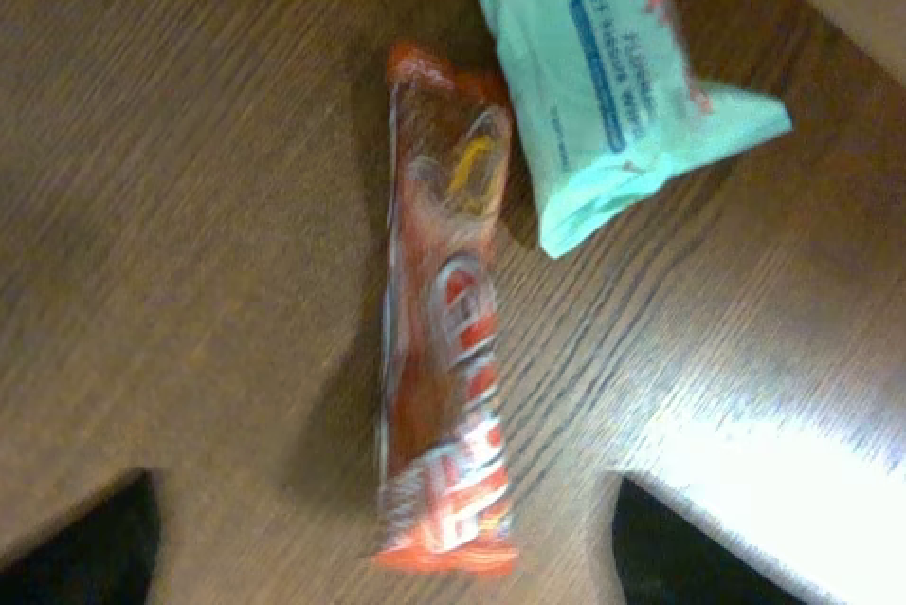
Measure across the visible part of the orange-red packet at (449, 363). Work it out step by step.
True span: about 17.1 cm
Opposite edges: (445, 570), (457, 73)
Span in pixels = sqrt((457 - 445)^2 + (570 - 73)^2) = 497 px
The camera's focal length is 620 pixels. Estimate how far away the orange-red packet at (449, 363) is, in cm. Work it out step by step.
Depth = focal length * true span / span in pixels = 620 * 17.1 / 497 = 21.3 cm
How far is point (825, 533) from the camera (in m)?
0.25
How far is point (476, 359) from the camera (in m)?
0.20
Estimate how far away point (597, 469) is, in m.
0.24
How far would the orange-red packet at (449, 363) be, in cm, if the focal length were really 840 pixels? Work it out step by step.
Depth = focal length * true span / span in pixels = 840 * 17.1 / 497 = 28.9 cm
